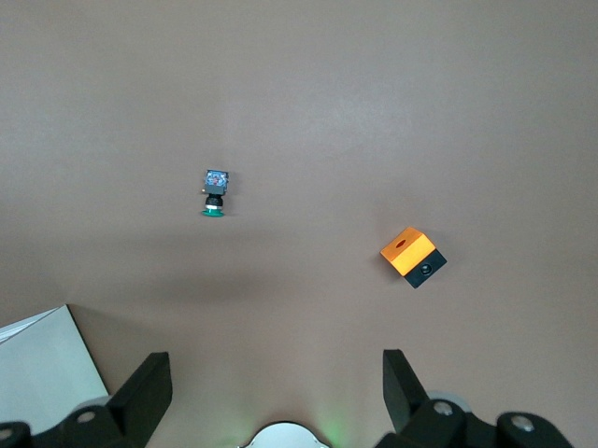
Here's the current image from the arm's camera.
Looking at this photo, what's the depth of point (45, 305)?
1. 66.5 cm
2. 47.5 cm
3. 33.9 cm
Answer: 1.
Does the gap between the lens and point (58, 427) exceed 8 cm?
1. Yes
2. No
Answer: 1.
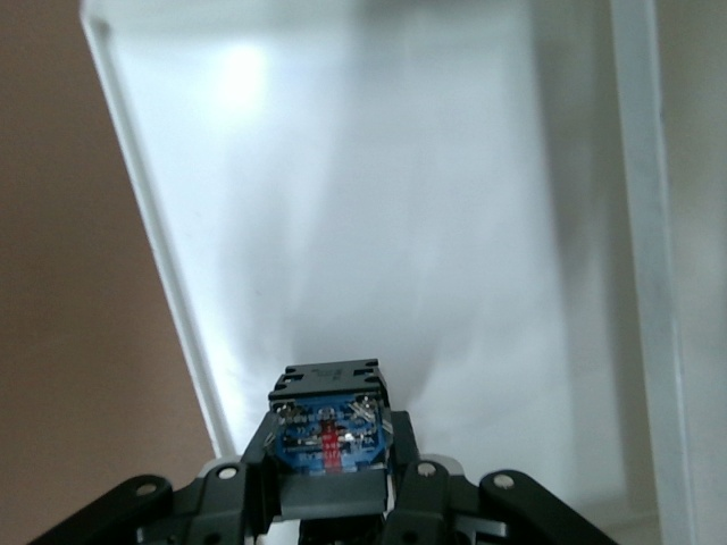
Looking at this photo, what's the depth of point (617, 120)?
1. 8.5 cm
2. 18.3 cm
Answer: 2.
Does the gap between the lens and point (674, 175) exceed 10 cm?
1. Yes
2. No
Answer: 1.
